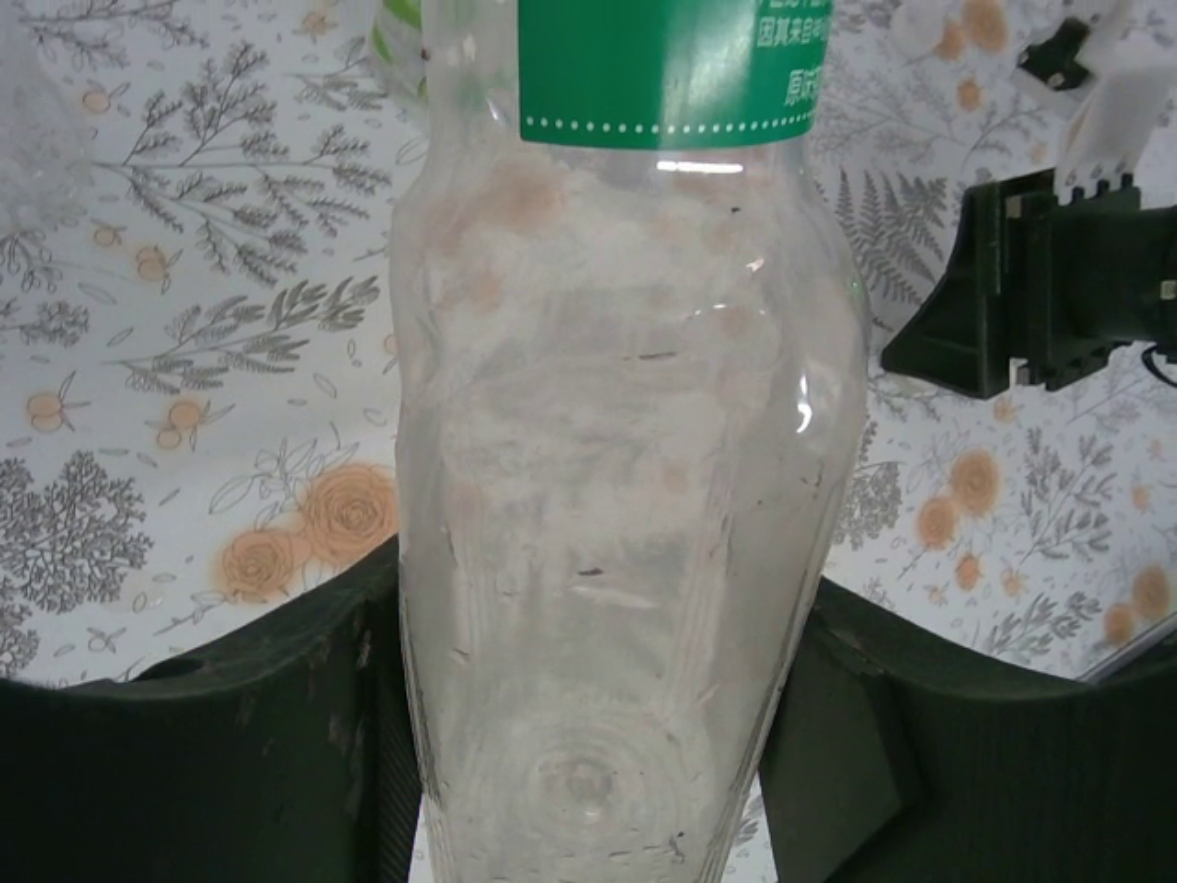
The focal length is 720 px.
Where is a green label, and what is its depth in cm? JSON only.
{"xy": [639, 74], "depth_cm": 5.9}
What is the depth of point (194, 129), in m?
0.30
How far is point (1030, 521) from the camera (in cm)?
45.9
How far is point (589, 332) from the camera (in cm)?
6.7
